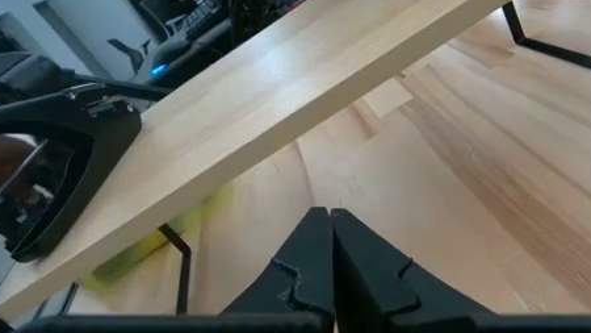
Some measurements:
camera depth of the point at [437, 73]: 0.453 m
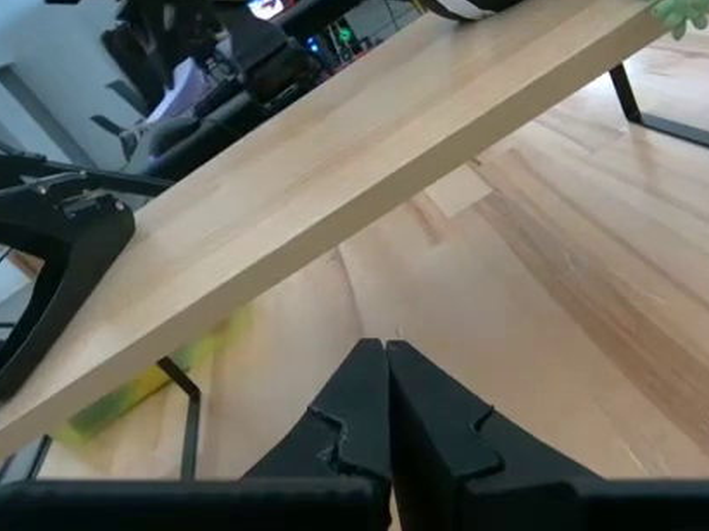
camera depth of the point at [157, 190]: 0.725 m
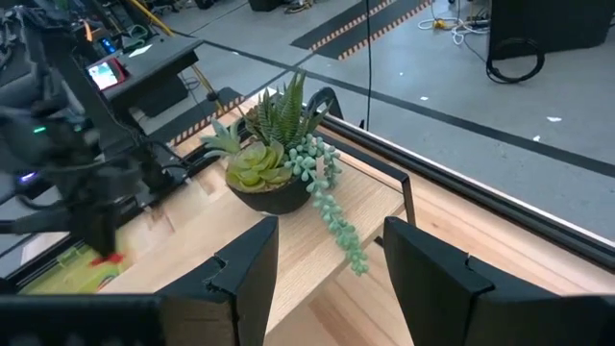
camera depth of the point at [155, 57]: 1.148 m
